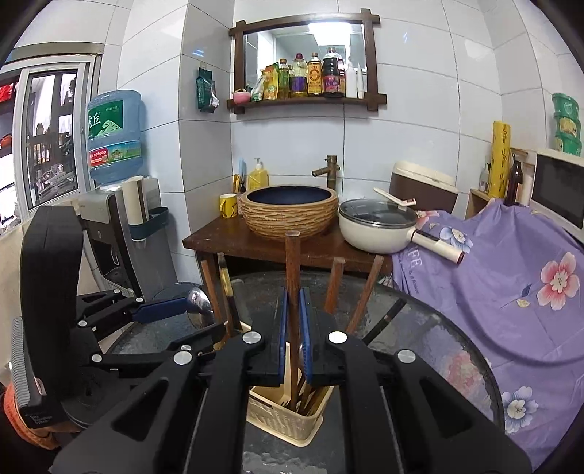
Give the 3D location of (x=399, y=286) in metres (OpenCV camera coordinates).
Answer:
(0.331, 0.156, 0.622)

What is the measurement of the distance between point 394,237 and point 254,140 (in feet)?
2.768

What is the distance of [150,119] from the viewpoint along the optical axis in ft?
2.432

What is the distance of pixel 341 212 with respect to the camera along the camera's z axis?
0.740m

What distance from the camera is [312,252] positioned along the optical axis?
738mm

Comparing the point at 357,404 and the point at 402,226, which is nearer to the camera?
the point at 357,404

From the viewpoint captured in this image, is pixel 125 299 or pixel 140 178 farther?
pixel 140 178

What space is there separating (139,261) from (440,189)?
1260 mm

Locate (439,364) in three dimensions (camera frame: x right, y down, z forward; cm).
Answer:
(27.9, 24.4, 30.4)

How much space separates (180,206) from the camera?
0.868 meters

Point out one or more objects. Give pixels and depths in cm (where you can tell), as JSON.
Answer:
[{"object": "water dispenser", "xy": [117, 219]}, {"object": "brown chopstick", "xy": [292, 263], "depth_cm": 12.3}]

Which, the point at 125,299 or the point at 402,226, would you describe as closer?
the point at 125,299

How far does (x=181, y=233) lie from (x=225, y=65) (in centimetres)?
90.4

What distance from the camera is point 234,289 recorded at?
0.567 m

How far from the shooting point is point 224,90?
960mm

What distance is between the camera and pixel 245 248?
777 mm

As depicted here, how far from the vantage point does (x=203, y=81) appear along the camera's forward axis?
74.3 centimetres

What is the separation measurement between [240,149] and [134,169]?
0.572 metres
